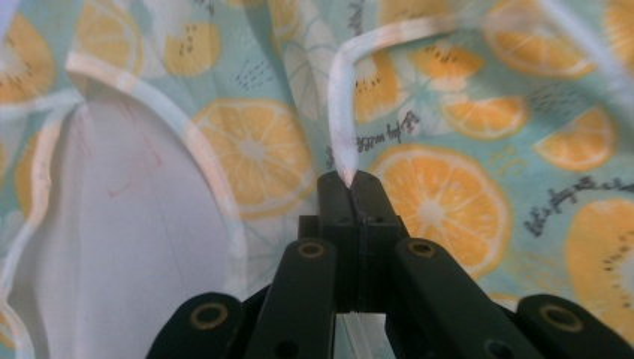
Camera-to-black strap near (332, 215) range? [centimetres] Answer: Not in frame
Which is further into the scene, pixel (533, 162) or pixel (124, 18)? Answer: Pixel (124, 18)
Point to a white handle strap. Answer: (340, 112)
